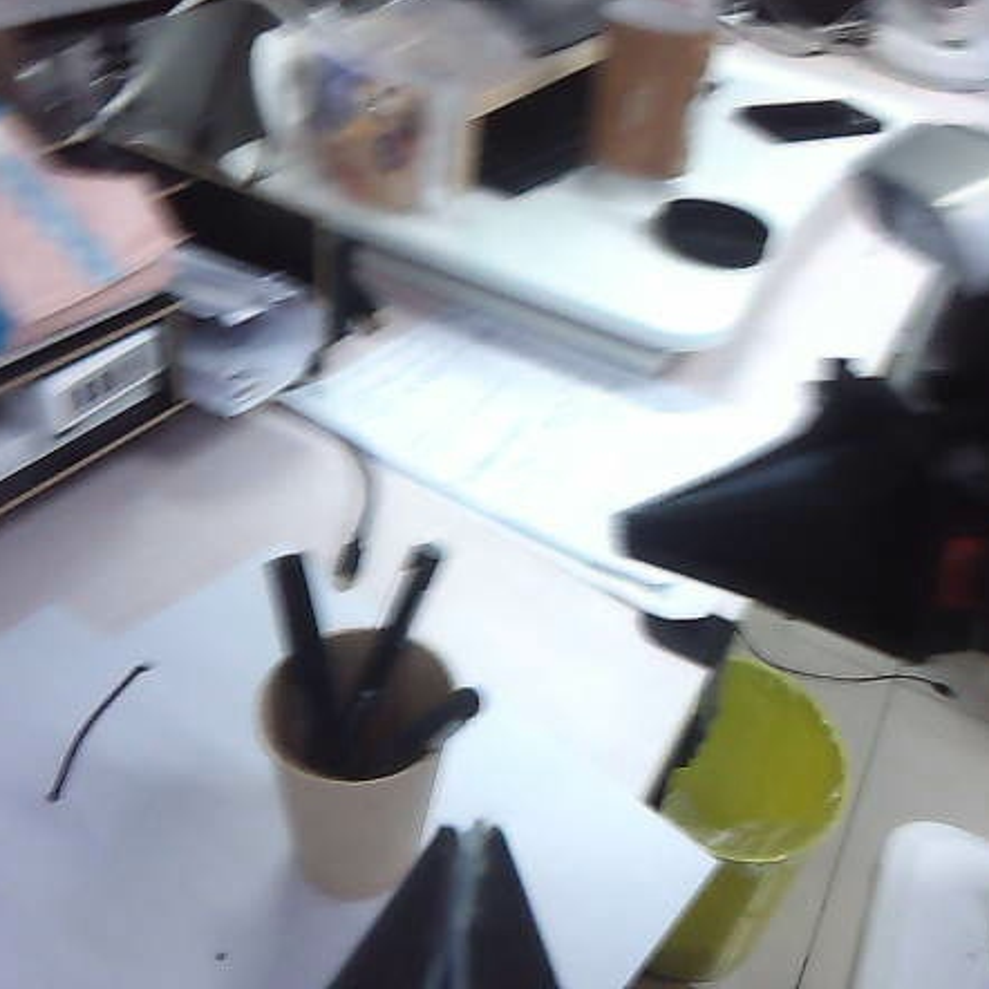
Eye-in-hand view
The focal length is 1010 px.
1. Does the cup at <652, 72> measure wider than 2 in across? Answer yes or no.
yes
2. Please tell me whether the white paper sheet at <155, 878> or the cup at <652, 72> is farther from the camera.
The cup, it's more distant.
